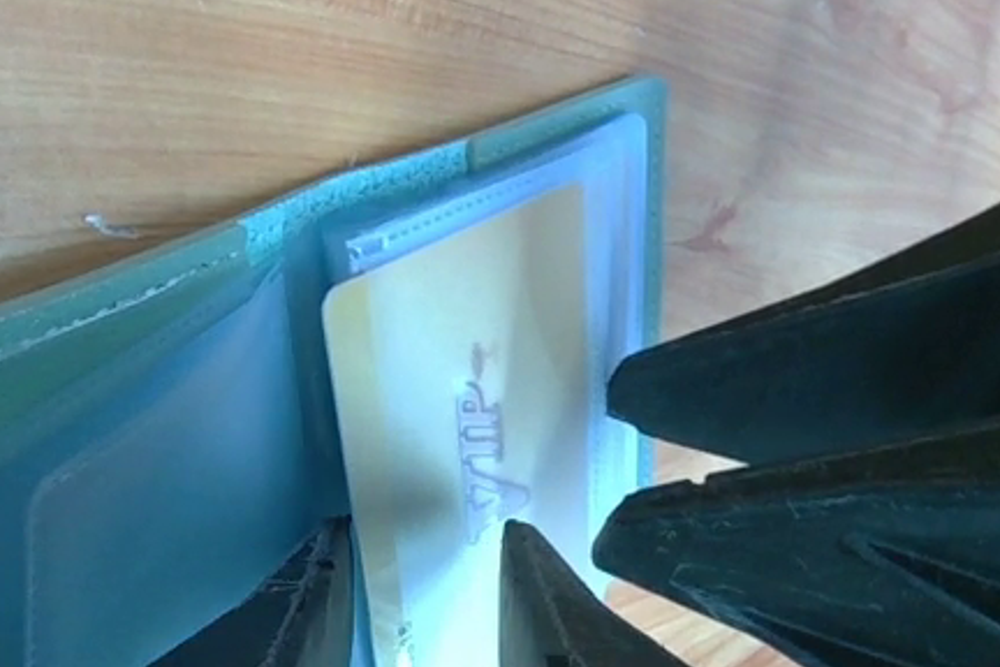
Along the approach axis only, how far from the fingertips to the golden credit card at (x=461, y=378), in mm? The golden credit card at (x=461, y=378): 19 mm.
